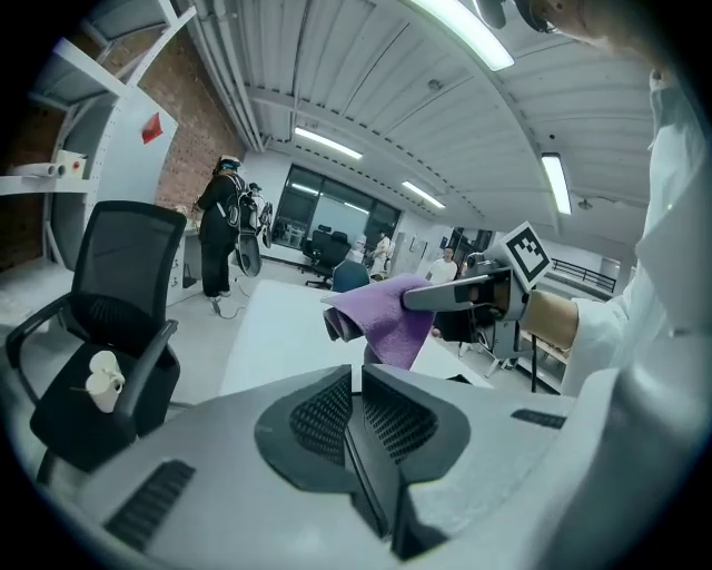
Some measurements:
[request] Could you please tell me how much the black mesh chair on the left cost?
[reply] I'm sorry, but I can't tell the chair's price from a photo.
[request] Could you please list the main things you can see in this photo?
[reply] I can see a gripper holding a cloth, a white table, office chairs, some people, shelves and ceiling lights.
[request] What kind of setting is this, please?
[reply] An indoor office or workshop space.
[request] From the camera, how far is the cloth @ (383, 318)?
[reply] 18 cm from the camera.
